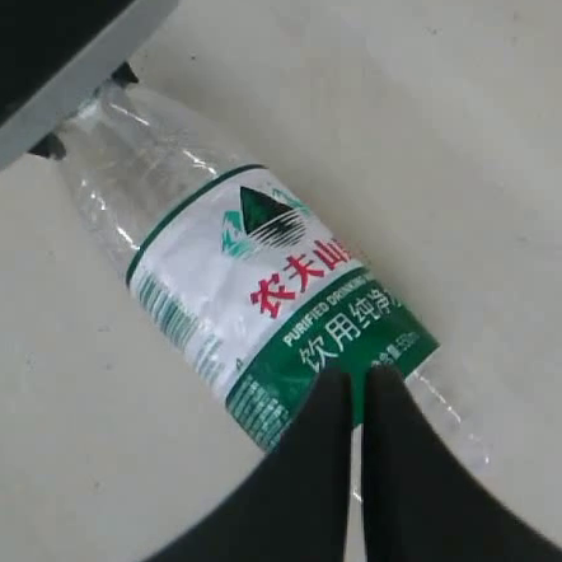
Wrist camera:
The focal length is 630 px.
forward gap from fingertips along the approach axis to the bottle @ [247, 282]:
0.086 metres
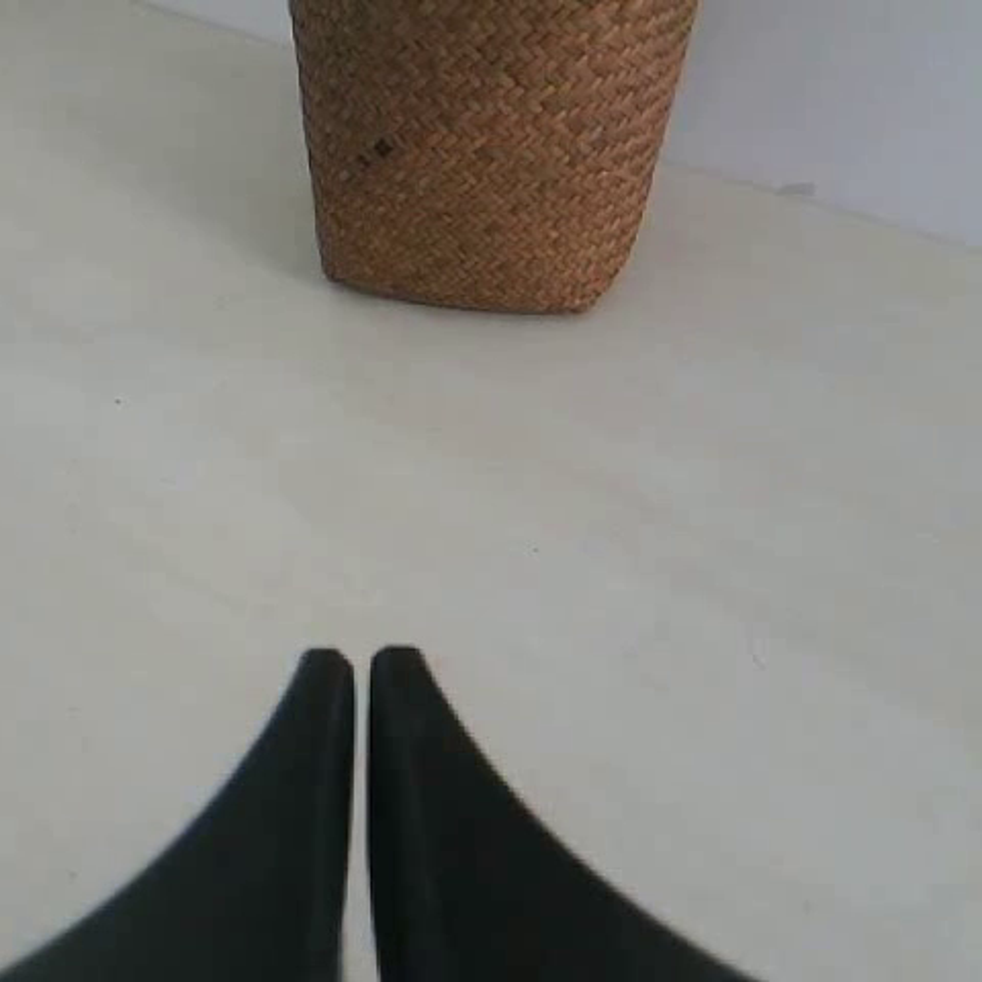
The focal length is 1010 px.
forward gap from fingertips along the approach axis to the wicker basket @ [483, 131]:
0.414 metres
